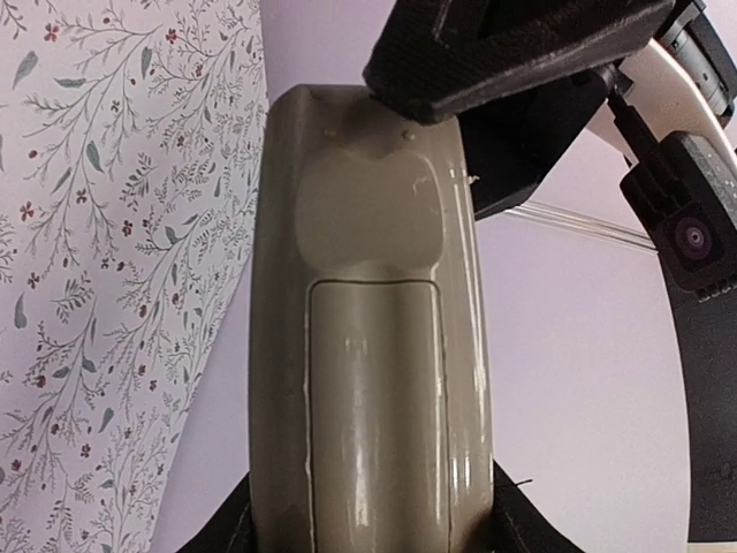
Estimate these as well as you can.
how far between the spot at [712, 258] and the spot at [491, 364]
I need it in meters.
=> approximately 0.585 m
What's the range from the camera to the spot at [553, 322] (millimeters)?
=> approximately 700 mm
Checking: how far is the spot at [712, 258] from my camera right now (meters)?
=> approximately 0.096 m
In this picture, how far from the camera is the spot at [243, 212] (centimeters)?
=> approximately 65.7 cm
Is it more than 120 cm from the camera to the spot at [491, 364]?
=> no
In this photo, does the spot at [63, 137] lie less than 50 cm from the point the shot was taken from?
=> yes
